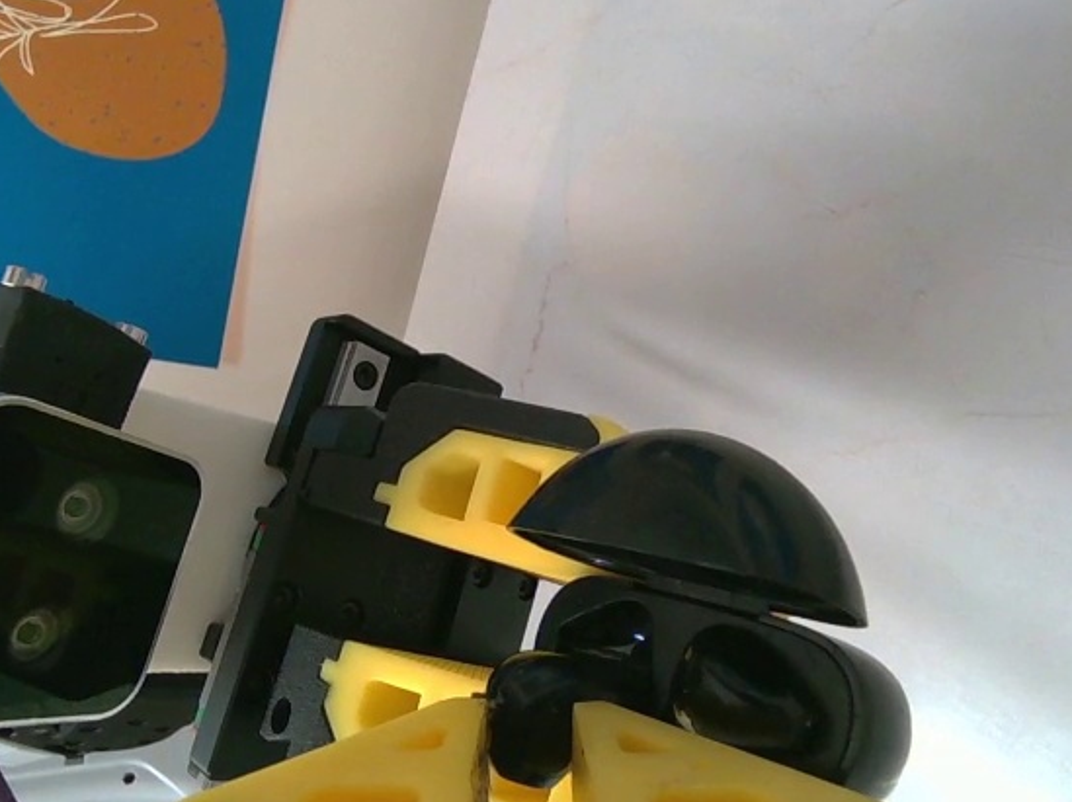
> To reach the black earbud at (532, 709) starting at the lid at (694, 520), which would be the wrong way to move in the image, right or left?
right
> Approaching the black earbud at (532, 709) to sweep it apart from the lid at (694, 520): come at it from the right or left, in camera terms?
right
